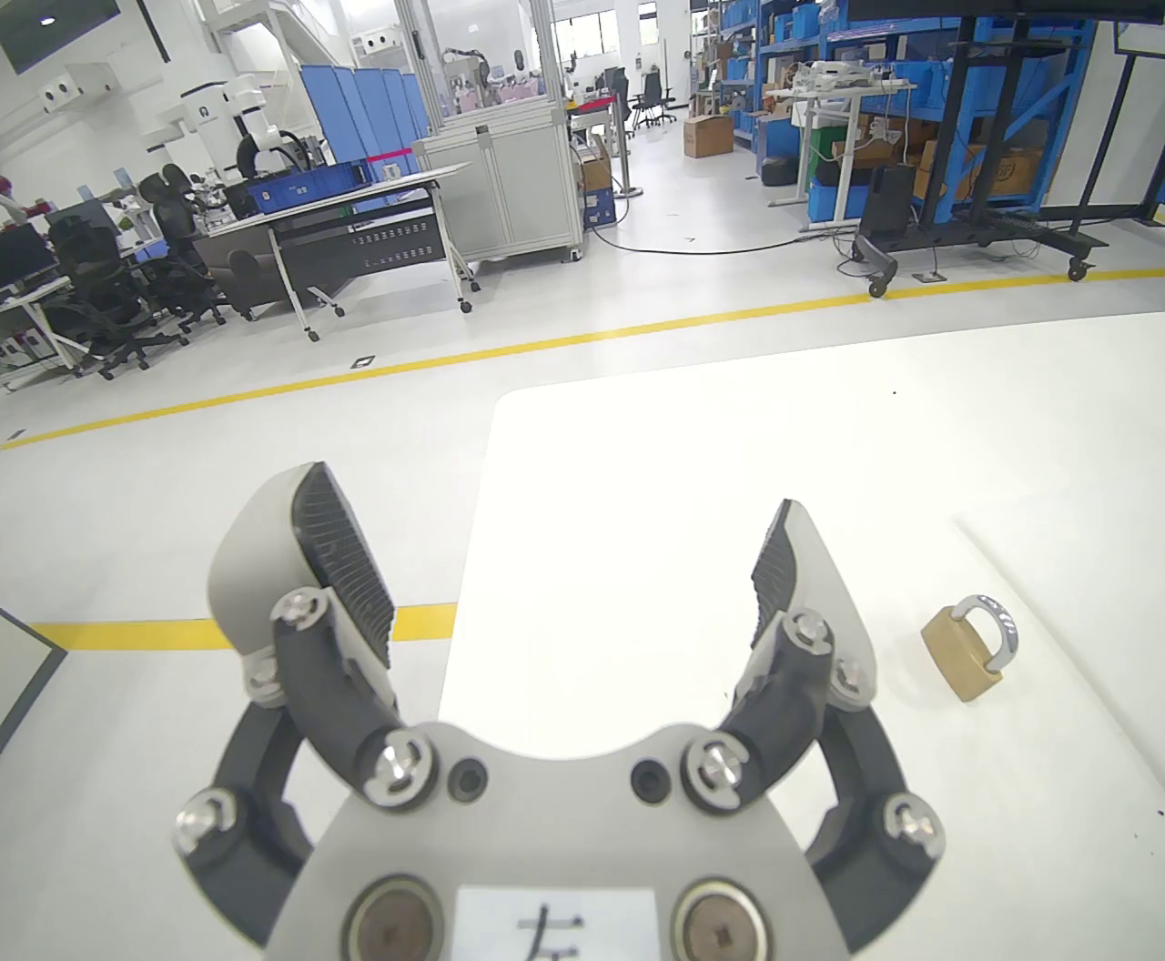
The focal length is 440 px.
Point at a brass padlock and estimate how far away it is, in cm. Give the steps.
Pixel: (957, 645)
Edge pixels: (951, 607), (999, 680)
Apparent span = √((999 − 951)² + (680 − 607)²) = 87 px
Actual span ≈ 4.2 cm
Depth = focal length × actual span / apparent span = 440 × 4.2 / 87 = 21.2 cm
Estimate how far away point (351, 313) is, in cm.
299.3
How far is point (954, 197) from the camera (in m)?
2.035
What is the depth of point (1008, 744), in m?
0.212
